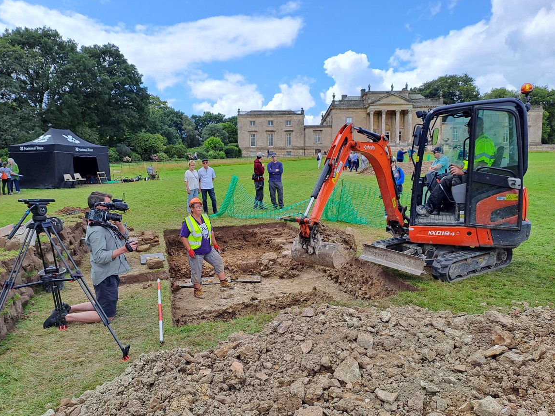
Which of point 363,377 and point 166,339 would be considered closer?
point 363,377

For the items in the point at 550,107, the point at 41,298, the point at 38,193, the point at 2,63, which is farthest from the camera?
the point at 550,107

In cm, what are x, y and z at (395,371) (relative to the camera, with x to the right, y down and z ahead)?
(105, 145, 310)

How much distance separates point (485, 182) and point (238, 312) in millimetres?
4234

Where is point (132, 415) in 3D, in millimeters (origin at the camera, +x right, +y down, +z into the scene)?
(-1136, 1628, 2758)

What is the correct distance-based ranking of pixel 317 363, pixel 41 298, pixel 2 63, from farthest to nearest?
pixel 2 63 > pixel 41 298 > pixel 317 363

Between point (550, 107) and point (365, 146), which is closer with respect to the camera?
point (365, 146)

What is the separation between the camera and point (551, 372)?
2.96 meters

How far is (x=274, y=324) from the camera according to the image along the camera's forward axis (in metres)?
4.13

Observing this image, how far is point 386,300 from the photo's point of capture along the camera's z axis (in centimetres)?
499

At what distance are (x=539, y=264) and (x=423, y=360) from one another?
445 cm

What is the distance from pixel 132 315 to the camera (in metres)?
4.76

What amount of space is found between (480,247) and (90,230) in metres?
5.91

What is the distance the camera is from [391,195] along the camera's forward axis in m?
6.40

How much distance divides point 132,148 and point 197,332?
162ft

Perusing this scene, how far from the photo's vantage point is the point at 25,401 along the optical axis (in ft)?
10.2

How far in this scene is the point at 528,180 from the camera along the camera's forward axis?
1740 cm

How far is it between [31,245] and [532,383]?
280 inches

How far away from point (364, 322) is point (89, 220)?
345 centimetres

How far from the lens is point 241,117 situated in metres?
67.6

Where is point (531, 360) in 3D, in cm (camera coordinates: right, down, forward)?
(227, 137, 315)

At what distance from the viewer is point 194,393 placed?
296cm

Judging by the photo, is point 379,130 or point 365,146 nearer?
point 365,146
